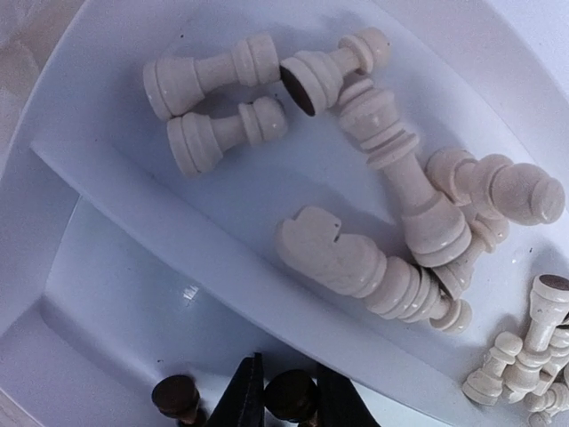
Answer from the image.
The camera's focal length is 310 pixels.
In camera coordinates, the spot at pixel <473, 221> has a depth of 77 millimeters.
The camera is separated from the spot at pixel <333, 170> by 82 millimeters.
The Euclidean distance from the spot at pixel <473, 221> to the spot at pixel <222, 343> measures 84 millimeters.
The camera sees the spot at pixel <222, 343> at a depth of 94 millimeters.
